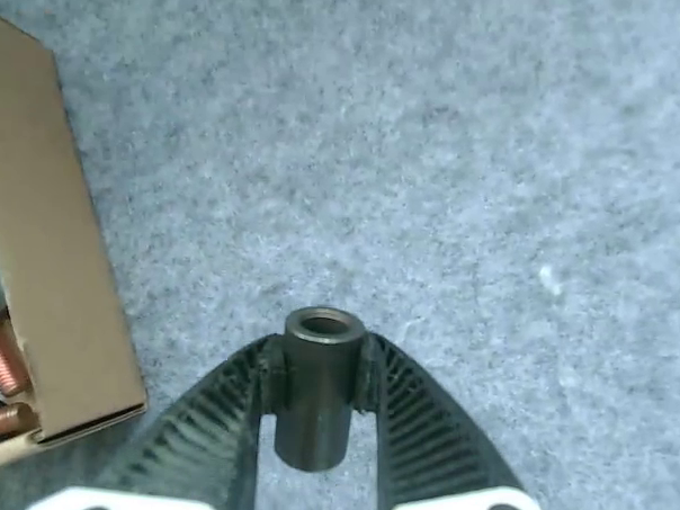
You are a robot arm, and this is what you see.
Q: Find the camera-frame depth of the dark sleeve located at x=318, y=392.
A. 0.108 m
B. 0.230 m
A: A.
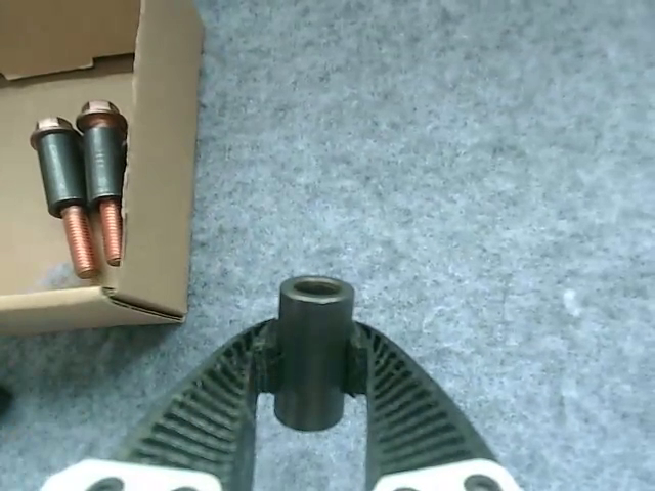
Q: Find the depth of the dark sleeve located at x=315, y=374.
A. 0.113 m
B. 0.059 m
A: A.
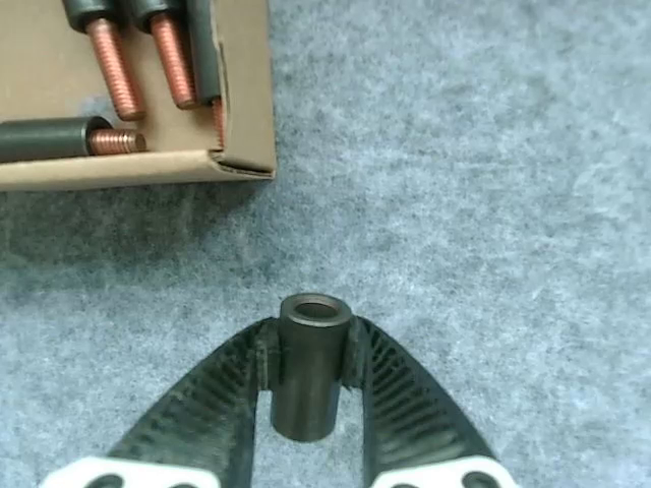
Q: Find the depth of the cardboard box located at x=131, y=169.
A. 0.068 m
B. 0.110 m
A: B.
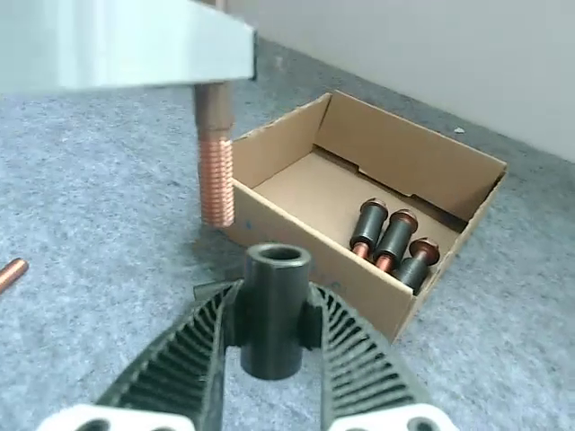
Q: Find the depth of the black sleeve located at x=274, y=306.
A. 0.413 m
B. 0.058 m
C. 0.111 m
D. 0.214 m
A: C.
